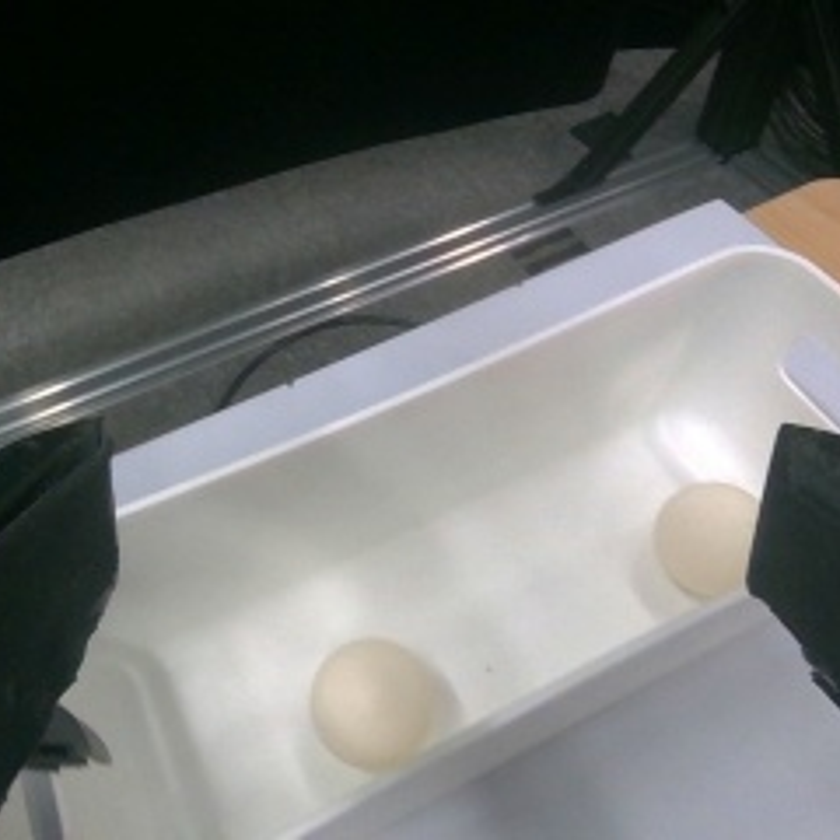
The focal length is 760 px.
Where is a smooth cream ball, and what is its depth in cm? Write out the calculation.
Pixel: (708, 516)
Edge pixels: (693, 592), (712, 485)
Apparent size = √((712 - 693)² + (592 - 485)²) = 109 px
Physical size ≈ 3.9 cm
Distance from the camera = focal length · physical size / apparent size = 760 · 3.9 / 109 = 27.2 cm
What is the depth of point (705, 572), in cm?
26.8
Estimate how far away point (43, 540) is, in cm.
7.3
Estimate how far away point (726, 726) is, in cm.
25.7
